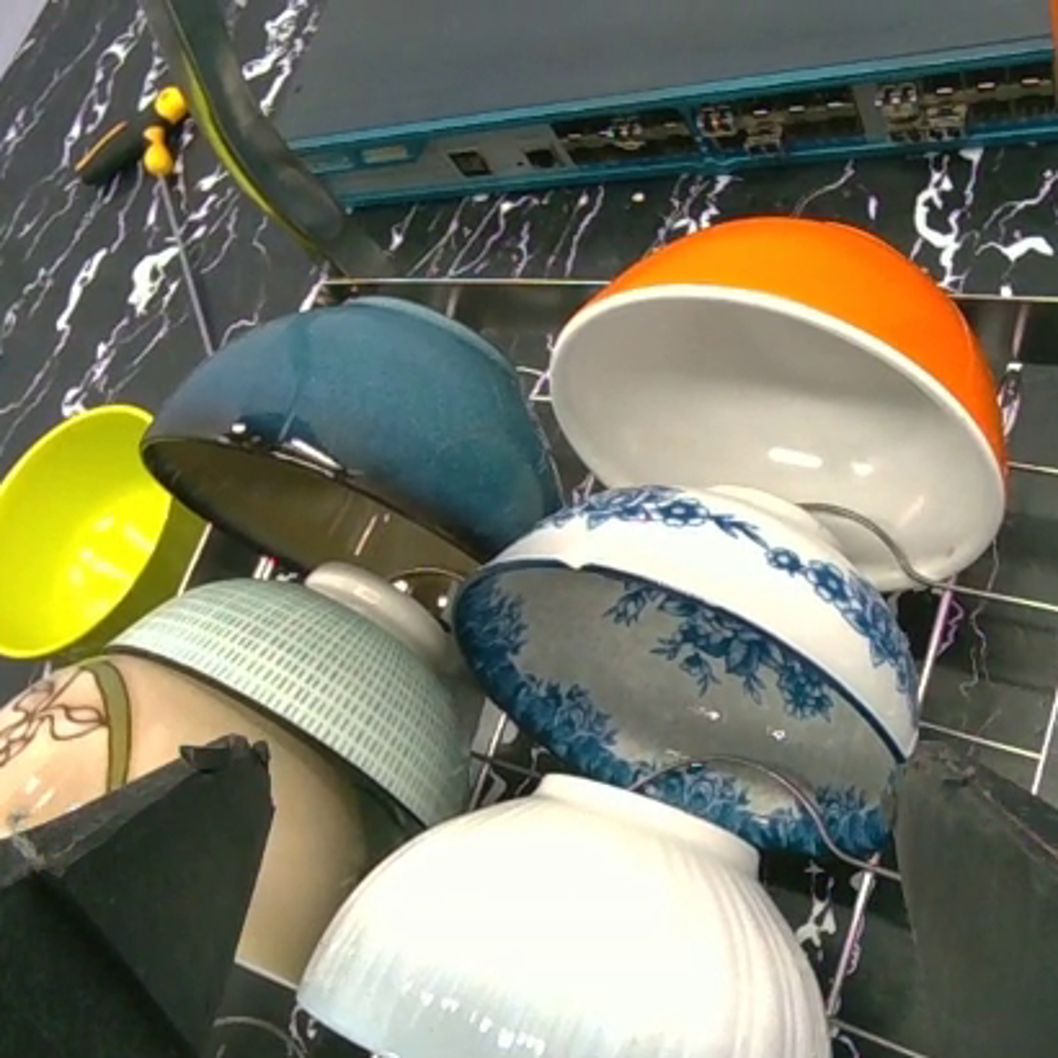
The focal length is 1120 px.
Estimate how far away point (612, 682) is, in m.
0.315
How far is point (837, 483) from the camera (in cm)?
29.7
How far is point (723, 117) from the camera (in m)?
0.419
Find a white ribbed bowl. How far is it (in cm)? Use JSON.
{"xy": [558, 961], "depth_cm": 20.8}
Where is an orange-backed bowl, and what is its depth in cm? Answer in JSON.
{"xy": [770, 367], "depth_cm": 27.7}
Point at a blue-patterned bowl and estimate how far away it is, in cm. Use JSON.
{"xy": [716, 594], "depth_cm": 22.4}
